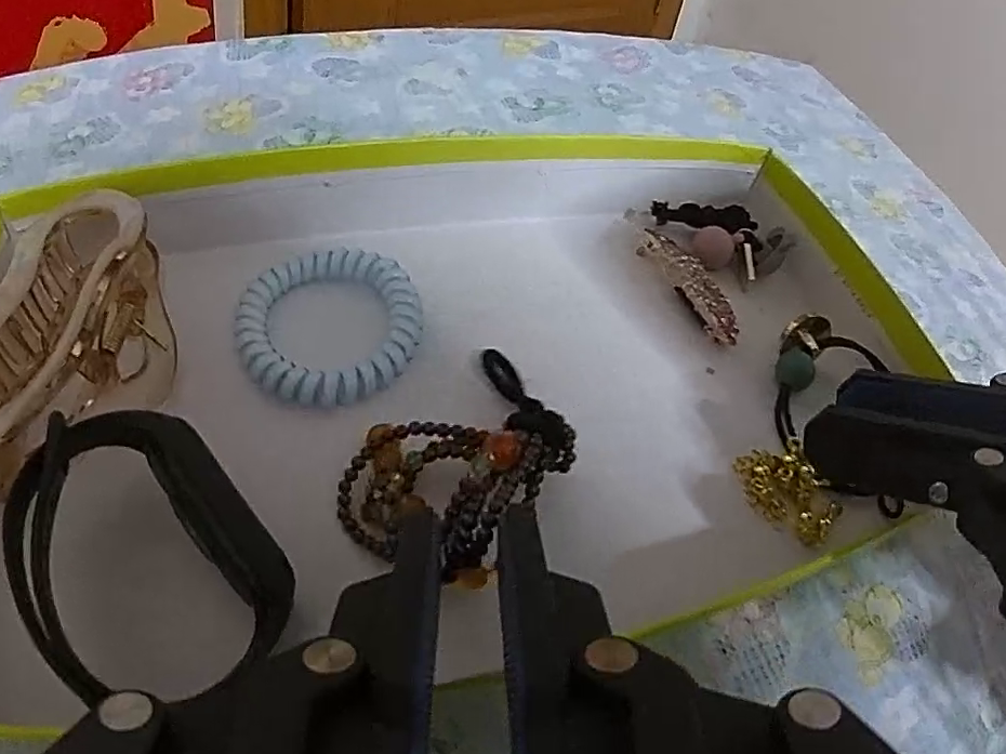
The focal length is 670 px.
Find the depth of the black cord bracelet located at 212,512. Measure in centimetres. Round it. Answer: 13
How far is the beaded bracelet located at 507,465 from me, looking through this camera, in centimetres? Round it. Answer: 15
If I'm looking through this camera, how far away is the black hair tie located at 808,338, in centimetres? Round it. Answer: 19
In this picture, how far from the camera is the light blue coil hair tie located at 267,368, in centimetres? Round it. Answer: 17
